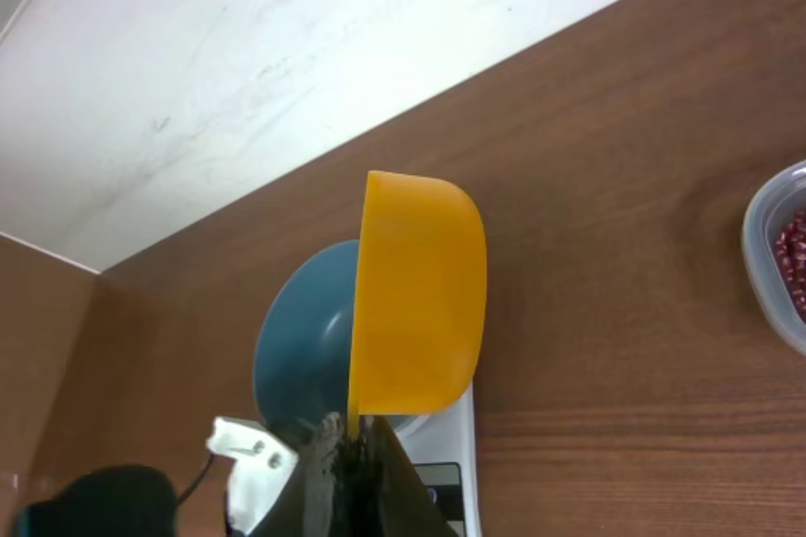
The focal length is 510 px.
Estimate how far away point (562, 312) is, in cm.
39.1
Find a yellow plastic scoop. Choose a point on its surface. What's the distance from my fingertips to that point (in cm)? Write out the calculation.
Where the fingertips would meet: at (360, 440), depth ≈ 9.5 cm
Yellow plastic scoop: at (399, 288), depth ≈ 9.2 cm
Ahead = object depth − fingertip depth = 9.2 − 9.5 = -0.3 cm
Right of the fingertips ≈ 0.7 cm
Down from the fingertips ≈ -2.9 cm
Straight-line distance = √(ahead² + right² + down²) = √((-0.3)² + 0.7² + (-2.9)²) = 3.0 cm
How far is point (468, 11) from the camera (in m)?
0.517
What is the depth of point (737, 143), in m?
0.364
